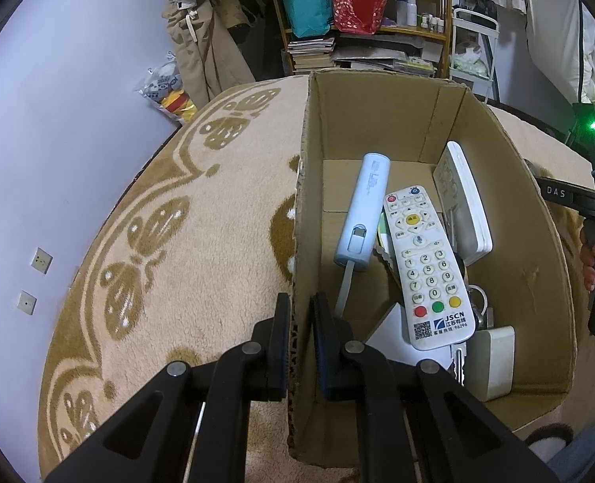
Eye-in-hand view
camera-to-pixel (x=130, y=125) minus camera-to-pixel (x=396, y=373)?
Approx. 29.5 inches.
Find the depth of the brown cardboard box at (x=501, y=201).
Approx. 5.1 inches.
depth of the white remote control at (x=424, y=268)
Approx. 5.7 inches.
Range to pixel (x=418, y=155)?
Approx. 9.0 inches.
Please tell me the depth of pixel (x=373, y=191) as seen from the camera.
Approx. 7.7 inches.
Compute the norm of the vector from the white remote control at (x=424, y=268) to pixel (x=418, y=155).
Approx. 5.7 inches.
does pixel (x=114, y=300) exceed 4 inches in distance from the camera
(yes/no)
Yes.
Ranking pixel (x=343, y=37) and pixel (x=228, y=291) by distance from the camera, which comes out farther?
Pixel (x=343, y=37).
